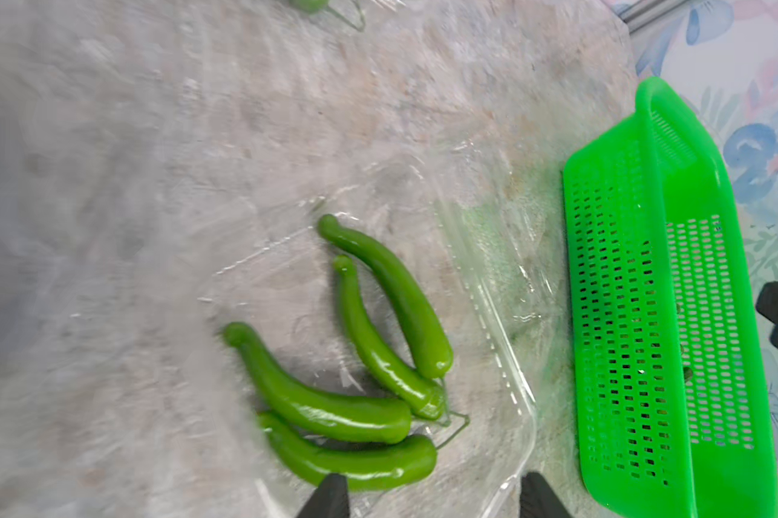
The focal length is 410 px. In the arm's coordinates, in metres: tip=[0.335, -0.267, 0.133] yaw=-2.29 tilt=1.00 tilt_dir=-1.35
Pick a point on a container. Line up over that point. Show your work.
Container: pixel (252, 272)
Spot straight below the gripper: (254, 437)
Offset right in the image: about -0.010 m
Offset up in the image: about 0.069 m
Image right, in the arm's axes = (cos(yaw), sin(yaw)) = (cos(-2.29), sin(-2.29)) = (-0.659, -0.752)
Image up, in the arm's axes = (-sin(yaw), cos(yaw)) = (0.752, -0.659)
Move = offset right * image right + offset up * image up = -0.010 * (-0.659, -0.752) + 0.069 * (0.752, -0.659) = (0.058, -0.038) m
Goal = tip + move = (0.335, -0.267) + (0.058, -0.038) = (0.393, -0.305) m
Length of the move = sqrt(0.058^2 + (-0.038)^2) = 0.069 m
Lined up before moving (within 0.02 m)? 0.069 >= 0.02, so no
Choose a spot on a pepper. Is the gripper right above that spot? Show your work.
Pepper: pixel (345, 418)
Spot straight below the gripper: (254, 437)
Offset right in the image: about 0.032 m
Offset up in the image: about 0.006 m
Image right, in the arm's axes = (cos(yaw), sin(yaw)) = (cos(-2.29), sin(-2.29)) = (-0.659, -0.752)
Image up, in the arm's axes = (-sin(yaw), cos(yaw)) = (0.752, -0.659)
Move = offset right * image right + offset up * image up = 0.032 * (-0.659, -0.752) + 0.006 * (0.752, -0.659) = (-0.017, -0.028) m
Goal = tip + move = (0.335, -0.267) + (-0.017, -0.028) = (0.318, -0.295) m
Length of the move = sqrt((-0.017)^2 + (-0.028)^2) = 0.033 m
Lined up (within 0.02 m)? 0.033 >= 0.02, so no
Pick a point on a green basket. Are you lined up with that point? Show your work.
Green basket: pixel (676, 445)
Spot straight below the gripper: (254, 437)
Offset right in the image: about 0.243 m
Offset up in the image: about -0.018 m
Image right, in the arm's axes = (cos(yaw), sin(yaw)) = (cos(-2.29), sin(-2.29)) = (-0.659, -0.752)
Image up, in the arm's axes = (-sin(yaw), cos(yaw)) = (0.752, -0.659)
Move = offset right * image right + offset up * image up = 0.243 * (-0.659, -0.752) + (-0.018) * (0.752, -0.659) = (-0.174, -0.171) m
Goal = tip + move = (0.335, -0.267) + (-0.174, -0.171) = (0.161, -0.438) m
Length of the move = sqrt((-0.174)^2 + (-0.171)^2) = 0.244 m
Lined up (within 0.02 m)? 0.244 >= 0.02, so no
